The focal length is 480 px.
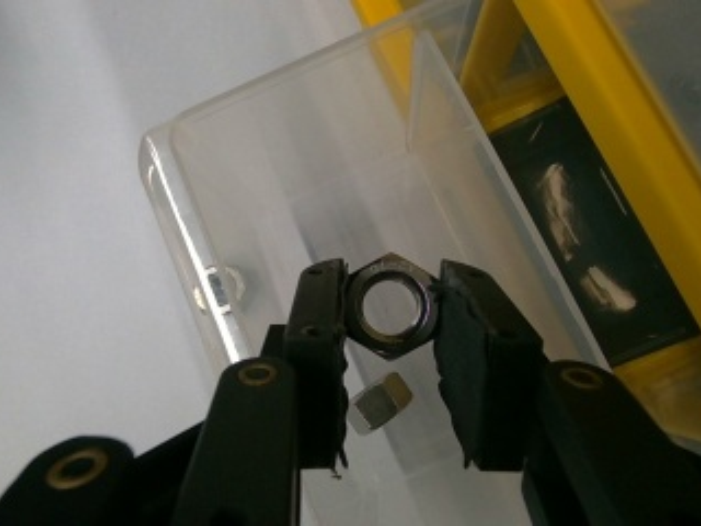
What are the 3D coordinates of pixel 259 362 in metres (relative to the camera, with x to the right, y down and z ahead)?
(-0.014, 0.015, 0.072)

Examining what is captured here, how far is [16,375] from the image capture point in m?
0.21

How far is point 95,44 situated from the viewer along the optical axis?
24.0 cm

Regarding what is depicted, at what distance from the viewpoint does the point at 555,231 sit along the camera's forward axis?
203mm

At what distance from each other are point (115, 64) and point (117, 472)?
239mm

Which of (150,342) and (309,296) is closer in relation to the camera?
(309,296)

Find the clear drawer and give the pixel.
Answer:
[242,141]

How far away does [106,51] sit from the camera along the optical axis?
0.784 feet

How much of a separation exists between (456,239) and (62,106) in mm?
204

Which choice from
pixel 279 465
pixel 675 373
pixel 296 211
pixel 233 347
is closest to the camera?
pixel 279 465

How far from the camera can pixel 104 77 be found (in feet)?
0.78

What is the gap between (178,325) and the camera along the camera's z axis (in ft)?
0.69

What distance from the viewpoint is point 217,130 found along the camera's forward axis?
0.405 ft

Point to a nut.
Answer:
(391, 305)

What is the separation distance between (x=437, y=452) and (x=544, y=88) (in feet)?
0.51

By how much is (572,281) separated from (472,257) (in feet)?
0.14

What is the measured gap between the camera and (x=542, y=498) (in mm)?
66

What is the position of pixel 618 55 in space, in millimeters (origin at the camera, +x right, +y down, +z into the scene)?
(55, -42, 98)

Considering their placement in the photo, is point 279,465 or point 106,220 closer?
point 279,465
